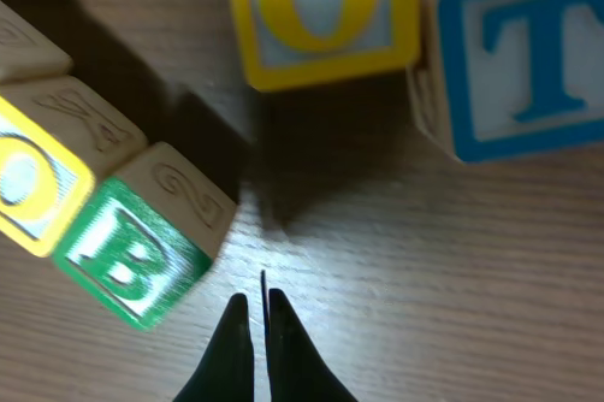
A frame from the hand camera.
Q: Would shoving the green block seen at 124,253 rightward bring it closer to the middle of the picture?
A: Yes.
Q: A mislabeled point sits on the yellow block seen at 15,175 although it was supposed to mark the green block seen at 124,253. Is the mistake an offset to the left or right?
A: Left.
